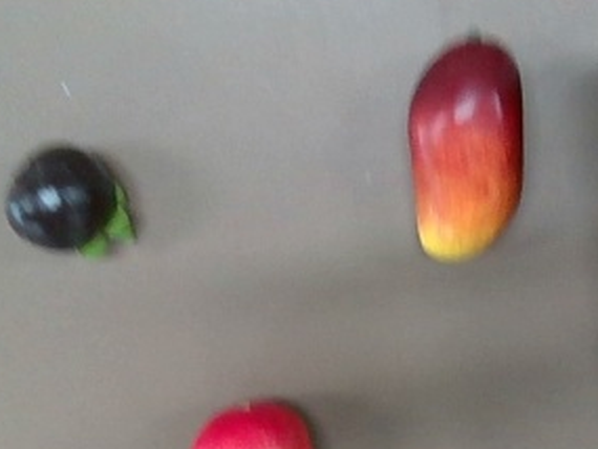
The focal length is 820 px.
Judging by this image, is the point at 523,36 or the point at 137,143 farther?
the point at 137,143

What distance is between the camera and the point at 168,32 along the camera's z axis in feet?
1.63

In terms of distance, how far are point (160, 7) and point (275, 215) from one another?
0.14 m

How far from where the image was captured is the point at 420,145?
442mm

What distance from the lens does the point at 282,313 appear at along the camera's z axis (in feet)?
1.70

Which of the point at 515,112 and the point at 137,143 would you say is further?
the point at 137,143

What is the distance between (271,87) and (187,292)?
0.456 feet

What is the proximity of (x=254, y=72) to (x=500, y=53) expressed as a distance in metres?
0.14

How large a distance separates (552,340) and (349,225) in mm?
147

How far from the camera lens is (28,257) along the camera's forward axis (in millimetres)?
535

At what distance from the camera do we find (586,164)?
475 mm

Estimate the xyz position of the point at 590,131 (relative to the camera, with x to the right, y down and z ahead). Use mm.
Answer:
(172, -55, 471)

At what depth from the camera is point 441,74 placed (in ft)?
1.43

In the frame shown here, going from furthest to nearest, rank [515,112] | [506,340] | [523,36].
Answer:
[506,340] > [523,36] > [515,112]

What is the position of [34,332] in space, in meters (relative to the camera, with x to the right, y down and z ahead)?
(-0.172, 0.072, 0.545)

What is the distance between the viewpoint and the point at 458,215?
0.44 meters

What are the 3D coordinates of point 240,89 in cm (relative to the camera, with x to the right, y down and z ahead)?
(-3.3, -7.8, 49.5)

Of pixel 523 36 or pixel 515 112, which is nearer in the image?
pixel 515 112

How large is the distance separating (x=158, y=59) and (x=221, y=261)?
0.12m

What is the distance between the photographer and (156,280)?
526 mm

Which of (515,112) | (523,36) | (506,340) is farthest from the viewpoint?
(506,340)

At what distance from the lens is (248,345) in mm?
526

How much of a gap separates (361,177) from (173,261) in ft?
0.43
